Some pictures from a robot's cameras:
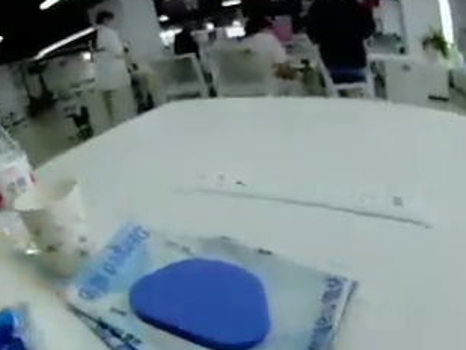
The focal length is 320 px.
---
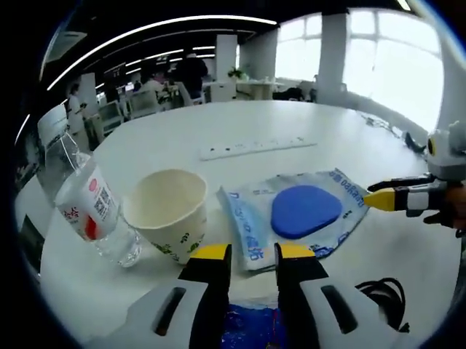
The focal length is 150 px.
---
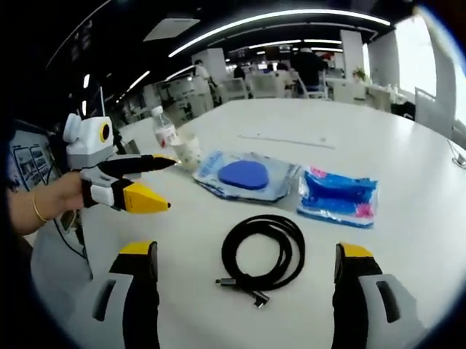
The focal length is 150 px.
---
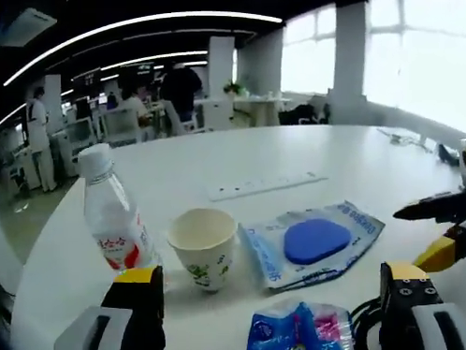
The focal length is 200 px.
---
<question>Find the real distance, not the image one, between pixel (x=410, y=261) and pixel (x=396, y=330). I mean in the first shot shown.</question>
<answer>7.9 centimeters</answer>
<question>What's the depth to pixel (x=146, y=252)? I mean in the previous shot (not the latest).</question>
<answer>7.5 centimeters</answer>
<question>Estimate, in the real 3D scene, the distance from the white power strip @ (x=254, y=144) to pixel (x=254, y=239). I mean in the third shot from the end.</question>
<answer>24.1 centimeters</answer>
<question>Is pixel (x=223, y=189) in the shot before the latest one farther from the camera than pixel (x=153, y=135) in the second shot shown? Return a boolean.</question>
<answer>False</answer>
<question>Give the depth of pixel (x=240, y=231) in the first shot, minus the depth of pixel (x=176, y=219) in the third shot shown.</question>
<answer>5.3 centimeters</answer>
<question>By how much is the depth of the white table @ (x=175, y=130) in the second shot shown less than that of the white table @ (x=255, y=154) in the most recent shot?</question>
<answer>18.5 centimeters</answer>
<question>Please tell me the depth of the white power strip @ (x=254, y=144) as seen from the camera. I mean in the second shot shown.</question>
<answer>34.8 centimeters</answer>
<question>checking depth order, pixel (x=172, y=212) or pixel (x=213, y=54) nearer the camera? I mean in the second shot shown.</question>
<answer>Pixel (x=172, y=212)</answer>
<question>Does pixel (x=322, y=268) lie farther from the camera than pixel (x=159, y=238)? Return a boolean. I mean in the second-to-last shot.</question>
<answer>False</answer>
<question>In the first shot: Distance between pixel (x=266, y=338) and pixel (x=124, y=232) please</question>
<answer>16.2 centimeters</answer>
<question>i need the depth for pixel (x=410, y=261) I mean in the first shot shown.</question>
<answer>24.2 centimeters</answer>
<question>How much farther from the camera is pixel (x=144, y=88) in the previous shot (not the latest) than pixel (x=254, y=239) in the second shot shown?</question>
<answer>383.2 centimeters</answer>
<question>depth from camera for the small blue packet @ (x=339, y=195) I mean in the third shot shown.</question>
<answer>20.7 centimeters</answer>
